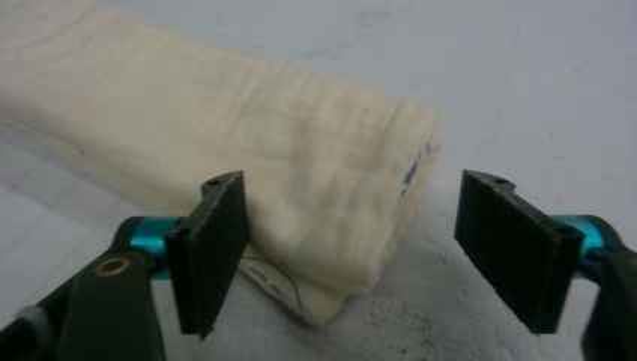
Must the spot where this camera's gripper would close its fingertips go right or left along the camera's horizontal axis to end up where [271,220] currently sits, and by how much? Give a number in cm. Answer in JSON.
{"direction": "left", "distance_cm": 2.1}

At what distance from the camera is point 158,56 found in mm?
139

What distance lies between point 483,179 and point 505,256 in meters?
0.019

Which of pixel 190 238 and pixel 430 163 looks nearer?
pixel 190 238

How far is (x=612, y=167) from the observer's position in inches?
4.90

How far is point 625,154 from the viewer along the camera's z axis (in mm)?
128

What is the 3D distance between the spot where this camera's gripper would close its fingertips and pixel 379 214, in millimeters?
21

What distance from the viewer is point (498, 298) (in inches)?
3.90

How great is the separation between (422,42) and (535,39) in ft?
0.191

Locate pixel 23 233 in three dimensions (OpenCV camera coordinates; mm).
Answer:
(-99, 18, 109)

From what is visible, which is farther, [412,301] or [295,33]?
[295,33]

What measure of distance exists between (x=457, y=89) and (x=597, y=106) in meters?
0.060

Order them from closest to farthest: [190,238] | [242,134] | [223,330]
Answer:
[190,238]
[223,330]
[242,134]

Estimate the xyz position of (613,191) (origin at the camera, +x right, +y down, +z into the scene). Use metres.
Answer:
(0.108, 0.004, 0.119)

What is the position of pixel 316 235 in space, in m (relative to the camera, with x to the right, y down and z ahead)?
(0.000, 0.014, 0.080)

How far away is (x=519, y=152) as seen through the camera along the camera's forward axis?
12.8 centimetres

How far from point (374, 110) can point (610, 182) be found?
9.7 cm

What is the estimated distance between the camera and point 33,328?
0.200 ft

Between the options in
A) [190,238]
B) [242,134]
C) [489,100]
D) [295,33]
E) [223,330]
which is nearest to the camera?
[190,238]

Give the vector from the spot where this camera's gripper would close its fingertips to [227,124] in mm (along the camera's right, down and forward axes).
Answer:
(-43, -27, 9)

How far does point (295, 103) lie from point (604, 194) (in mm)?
118

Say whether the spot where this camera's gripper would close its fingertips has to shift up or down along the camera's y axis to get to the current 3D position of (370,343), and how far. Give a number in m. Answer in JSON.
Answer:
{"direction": "down", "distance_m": 0.040}

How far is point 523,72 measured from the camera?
0.152 m

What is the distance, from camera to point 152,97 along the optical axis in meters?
0.128

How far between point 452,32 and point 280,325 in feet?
0.525

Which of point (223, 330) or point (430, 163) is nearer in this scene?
point (223, 330)

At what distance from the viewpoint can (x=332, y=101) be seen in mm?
121
